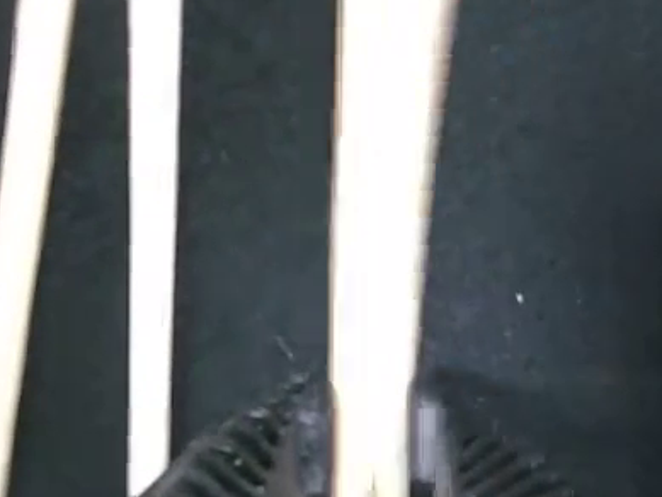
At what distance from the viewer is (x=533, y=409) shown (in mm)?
122

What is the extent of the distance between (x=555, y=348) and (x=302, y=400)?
0.133ft

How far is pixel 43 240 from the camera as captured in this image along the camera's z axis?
119mm

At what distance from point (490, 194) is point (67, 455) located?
0.08m

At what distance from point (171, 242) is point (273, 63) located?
0.03 m

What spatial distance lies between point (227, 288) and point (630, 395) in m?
0.07

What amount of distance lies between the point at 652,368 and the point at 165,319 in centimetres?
7.7

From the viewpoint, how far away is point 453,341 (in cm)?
11.9

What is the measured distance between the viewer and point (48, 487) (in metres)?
0.13

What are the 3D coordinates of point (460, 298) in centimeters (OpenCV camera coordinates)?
(2.0, 0.8, 11.7)

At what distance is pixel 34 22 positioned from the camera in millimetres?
110

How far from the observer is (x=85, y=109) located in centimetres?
11.3

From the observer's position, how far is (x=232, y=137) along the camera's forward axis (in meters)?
0.11

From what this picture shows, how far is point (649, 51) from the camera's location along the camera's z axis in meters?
0.11

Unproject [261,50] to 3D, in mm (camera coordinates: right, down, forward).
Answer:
(-9, -27, 110)

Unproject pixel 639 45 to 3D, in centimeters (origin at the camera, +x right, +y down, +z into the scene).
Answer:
(4.3, -2.8, 10.6)

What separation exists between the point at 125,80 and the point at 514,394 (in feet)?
0.25

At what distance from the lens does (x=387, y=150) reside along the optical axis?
0.11 metres
